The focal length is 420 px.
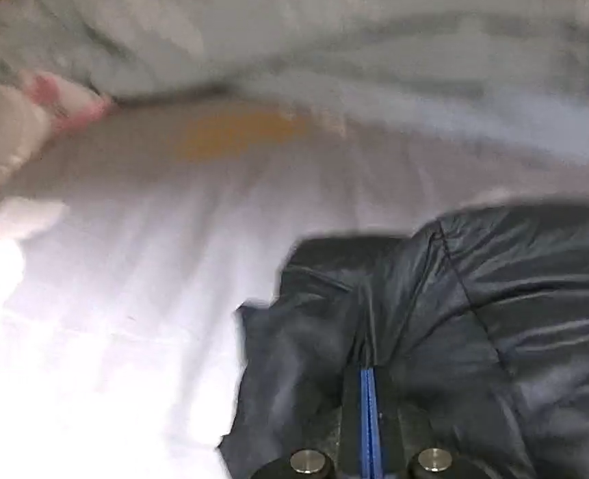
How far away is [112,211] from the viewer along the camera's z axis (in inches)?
12.00

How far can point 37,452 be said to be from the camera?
0.482ft

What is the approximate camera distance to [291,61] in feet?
1.623

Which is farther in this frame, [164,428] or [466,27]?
[466,27]

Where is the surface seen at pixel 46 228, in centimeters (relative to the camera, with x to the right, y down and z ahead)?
(-19.4, -1.1, 28.9)

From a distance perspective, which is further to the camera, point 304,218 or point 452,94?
point 452,94

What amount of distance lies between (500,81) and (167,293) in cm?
46.4

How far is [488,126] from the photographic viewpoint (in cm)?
42.1

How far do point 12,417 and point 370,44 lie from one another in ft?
1.683

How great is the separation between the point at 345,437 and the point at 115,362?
0.146m

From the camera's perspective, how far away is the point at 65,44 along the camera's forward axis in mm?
492

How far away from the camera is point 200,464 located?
15.0 cm

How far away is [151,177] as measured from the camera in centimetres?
34.8

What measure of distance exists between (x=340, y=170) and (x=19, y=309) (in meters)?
0.274

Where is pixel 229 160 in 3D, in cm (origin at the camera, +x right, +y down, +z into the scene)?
(-5.9, -7.0, 37.1)

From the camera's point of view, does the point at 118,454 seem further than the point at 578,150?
No

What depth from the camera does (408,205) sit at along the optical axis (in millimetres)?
319

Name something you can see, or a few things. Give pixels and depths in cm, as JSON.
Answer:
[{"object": "pale blue-grey duvet", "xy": [289, 11], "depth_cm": 45.9}, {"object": "white sheet", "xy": [83, 291], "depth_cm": 23.2}]
